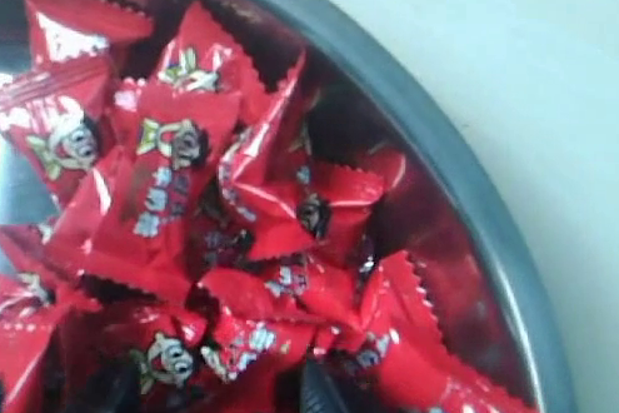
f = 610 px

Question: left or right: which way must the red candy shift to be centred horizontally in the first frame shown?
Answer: Right

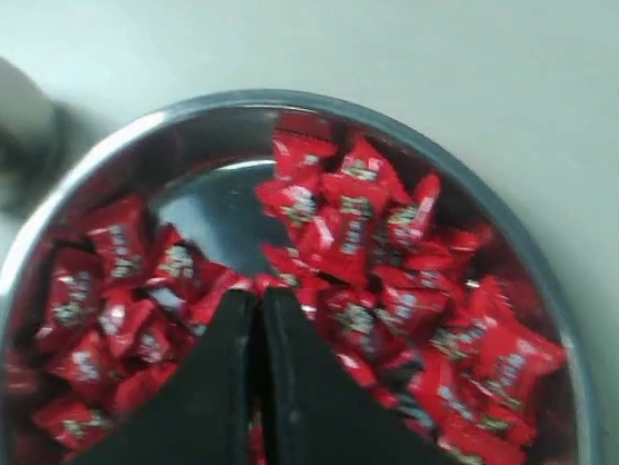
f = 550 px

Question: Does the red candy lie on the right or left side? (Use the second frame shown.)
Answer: Left

